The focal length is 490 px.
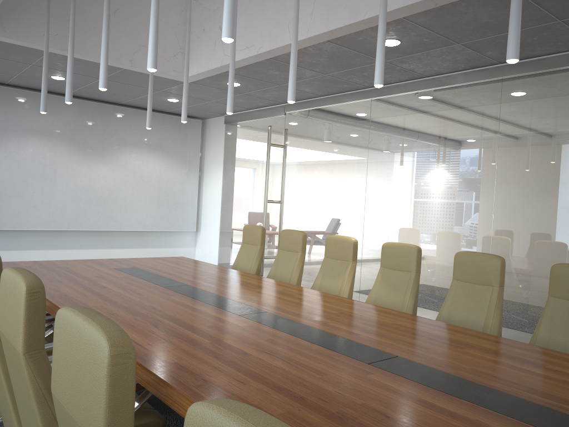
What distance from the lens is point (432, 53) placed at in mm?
5544

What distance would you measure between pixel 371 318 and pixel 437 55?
340cm

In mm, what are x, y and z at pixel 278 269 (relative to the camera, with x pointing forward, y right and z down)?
(6004, -71, 680)

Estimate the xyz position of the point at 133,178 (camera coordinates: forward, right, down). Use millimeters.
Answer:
(10032, -3071, -718)

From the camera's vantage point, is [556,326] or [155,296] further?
[155,296]

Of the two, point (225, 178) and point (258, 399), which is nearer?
point (258, 399)

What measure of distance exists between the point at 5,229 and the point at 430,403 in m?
8.52

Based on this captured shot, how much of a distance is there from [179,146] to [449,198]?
630cm

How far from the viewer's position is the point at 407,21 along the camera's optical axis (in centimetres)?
466

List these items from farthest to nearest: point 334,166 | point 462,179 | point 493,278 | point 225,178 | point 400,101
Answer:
point 225,178
point 334,166
point 400,101
point 462,179
point 493,278

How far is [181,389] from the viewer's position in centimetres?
214

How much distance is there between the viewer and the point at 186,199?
1083cm

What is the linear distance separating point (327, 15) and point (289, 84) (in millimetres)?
1127

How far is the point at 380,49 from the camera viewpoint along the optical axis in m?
3.62

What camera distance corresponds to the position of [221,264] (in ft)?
34.0

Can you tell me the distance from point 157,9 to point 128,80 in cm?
450

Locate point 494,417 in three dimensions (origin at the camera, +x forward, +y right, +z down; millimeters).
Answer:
(2030, 864, 841)

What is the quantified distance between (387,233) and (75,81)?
554 cm

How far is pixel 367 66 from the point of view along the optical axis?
6.24 m

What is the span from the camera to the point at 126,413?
3.76 feet

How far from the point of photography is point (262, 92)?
806 cm

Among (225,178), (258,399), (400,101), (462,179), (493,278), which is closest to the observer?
(258,399)

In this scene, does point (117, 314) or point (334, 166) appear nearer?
point (117, 314)
